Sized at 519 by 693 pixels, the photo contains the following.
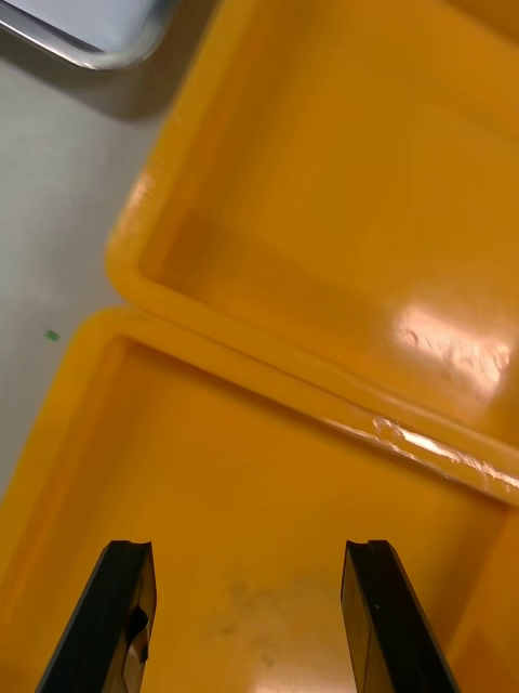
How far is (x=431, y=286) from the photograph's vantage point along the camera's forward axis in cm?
30.1

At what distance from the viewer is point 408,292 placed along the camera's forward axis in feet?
0.981

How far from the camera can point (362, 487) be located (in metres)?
0.299

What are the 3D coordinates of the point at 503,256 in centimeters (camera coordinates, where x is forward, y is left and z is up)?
(30.8, -18.4, 6.6)

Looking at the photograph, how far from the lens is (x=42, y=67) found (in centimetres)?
26.4

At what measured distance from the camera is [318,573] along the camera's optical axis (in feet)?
0.972

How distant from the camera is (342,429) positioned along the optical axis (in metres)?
0.230

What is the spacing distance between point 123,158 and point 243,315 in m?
0.127

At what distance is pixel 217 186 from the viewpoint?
28.0 centimetres

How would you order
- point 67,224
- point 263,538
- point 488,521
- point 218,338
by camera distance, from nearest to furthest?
point 218,338, point 67,224, point 263,538, point 488,521

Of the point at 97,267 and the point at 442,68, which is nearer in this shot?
the point at 97,267

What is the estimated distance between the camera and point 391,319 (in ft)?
0.978

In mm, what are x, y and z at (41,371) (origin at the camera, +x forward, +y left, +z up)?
(270, 132, -16)

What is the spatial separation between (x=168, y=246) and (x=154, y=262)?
0.050ft

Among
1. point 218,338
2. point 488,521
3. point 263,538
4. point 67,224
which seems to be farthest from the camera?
point 488,521

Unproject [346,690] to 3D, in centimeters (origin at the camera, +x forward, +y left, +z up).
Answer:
(30.2, -6.9, -24.6)

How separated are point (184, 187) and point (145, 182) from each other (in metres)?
0.067

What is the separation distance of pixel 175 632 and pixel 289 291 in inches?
9.50

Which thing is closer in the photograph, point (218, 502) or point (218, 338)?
point (218, 338)

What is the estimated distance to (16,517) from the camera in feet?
0.680

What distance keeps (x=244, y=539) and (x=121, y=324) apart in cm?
17.2

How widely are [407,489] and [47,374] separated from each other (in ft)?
0.847
